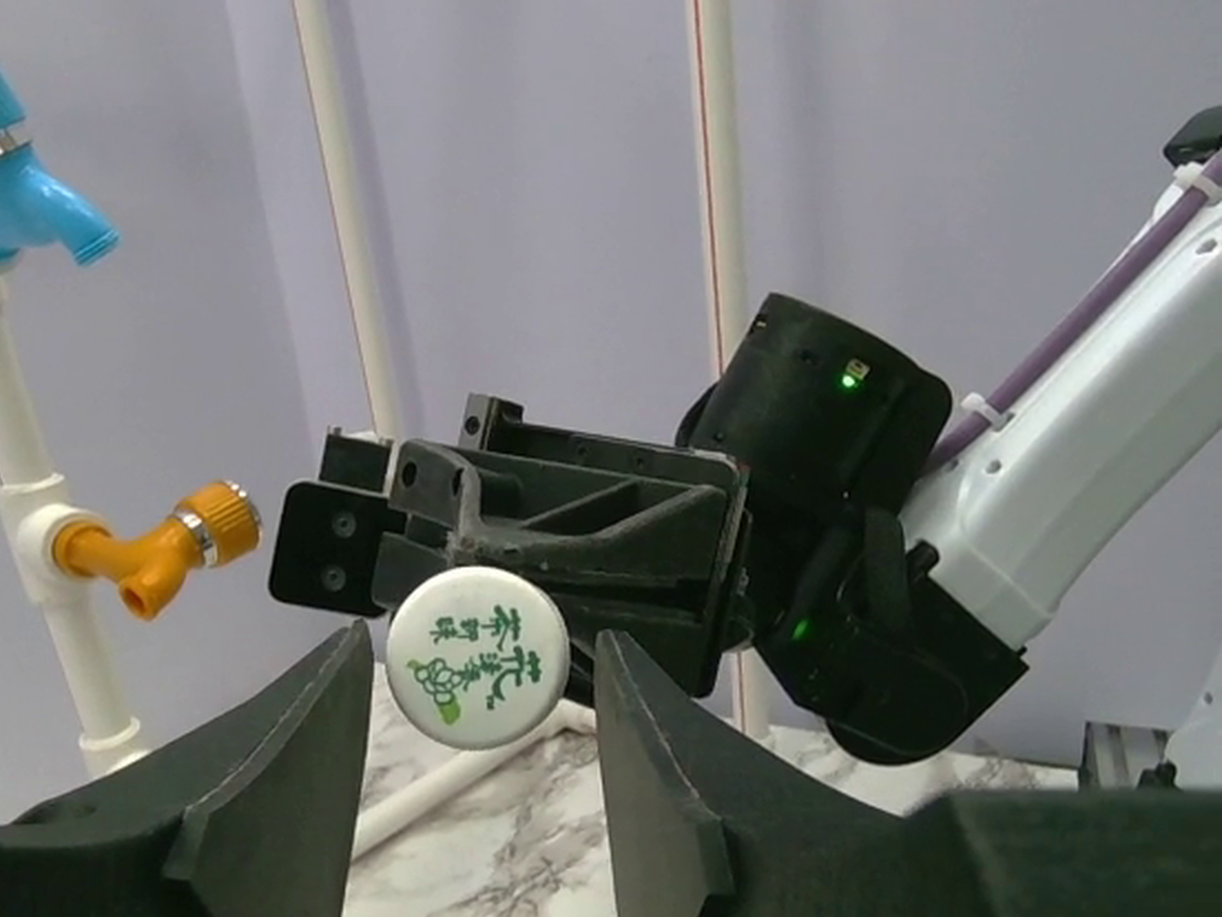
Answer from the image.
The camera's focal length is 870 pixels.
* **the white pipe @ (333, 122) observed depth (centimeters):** 77.9
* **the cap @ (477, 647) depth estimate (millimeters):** 139
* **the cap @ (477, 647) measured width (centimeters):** 2.9
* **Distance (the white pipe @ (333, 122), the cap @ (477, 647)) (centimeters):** 76.9
